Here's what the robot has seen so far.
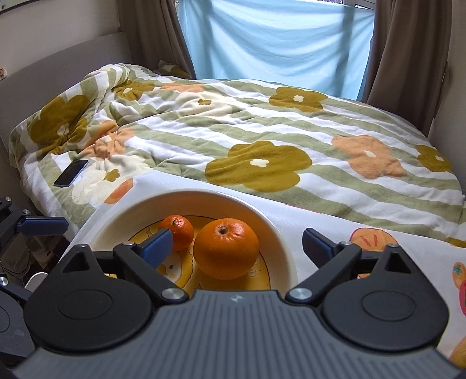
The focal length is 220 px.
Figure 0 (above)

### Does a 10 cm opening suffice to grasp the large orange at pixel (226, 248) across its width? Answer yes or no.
yes

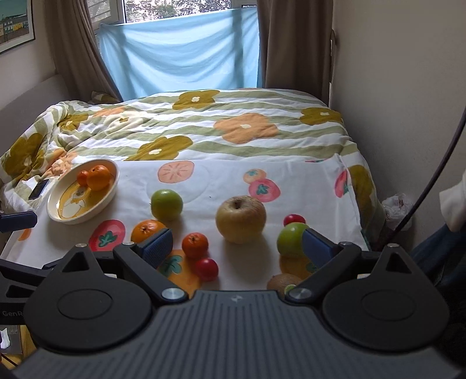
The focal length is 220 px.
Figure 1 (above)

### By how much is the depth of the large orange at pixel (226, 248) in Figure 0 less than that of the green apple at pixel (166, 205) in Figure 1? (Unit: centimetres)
16.4 cm

